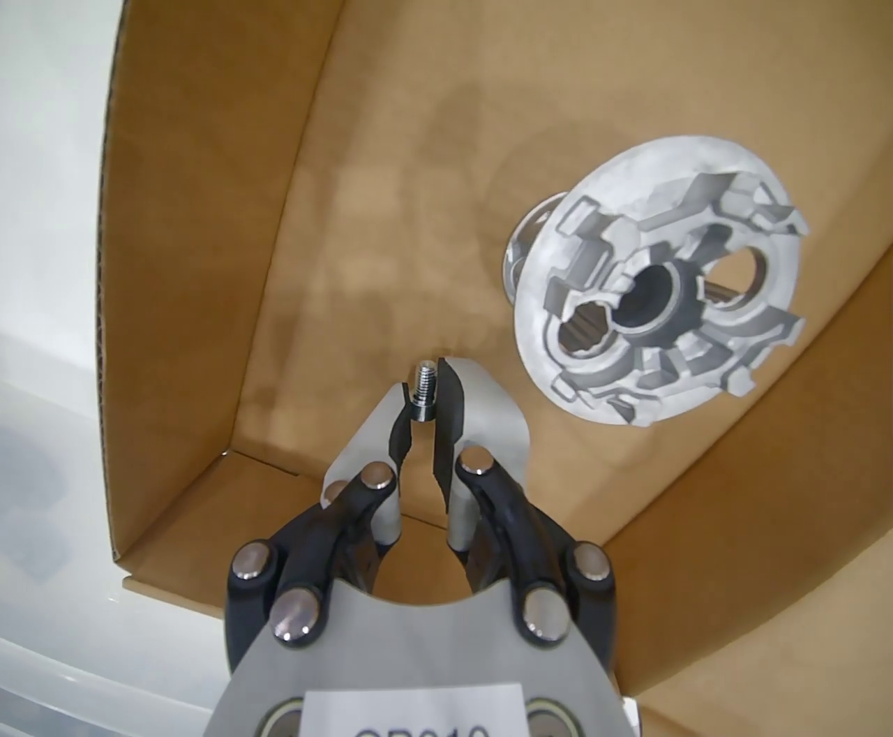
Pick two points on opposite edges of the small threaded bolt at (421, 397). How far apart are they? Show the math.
Physical span: about 2.3 cm
Opposite edges: (420, 421), (425, 360)
Apparent span = sqrt((425 - 420)^2 + (421 - 360)^2) = 61 px
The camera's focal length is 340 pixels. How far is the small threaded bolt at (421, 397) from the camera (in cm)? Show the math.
Depth = focal length * physical span / apparent span = 340 * 2.3 / 61 = 12.8 cm
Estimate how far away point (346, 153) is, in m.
0.101
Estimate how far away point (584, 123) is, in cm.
9.7
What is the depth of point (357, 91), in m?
0.093
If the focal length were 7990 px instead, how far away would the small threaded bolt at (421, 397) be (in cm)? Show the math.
Depth = focal length * physical span / apparent span = 7990 * 2.3 / 61 = 301.3 cm
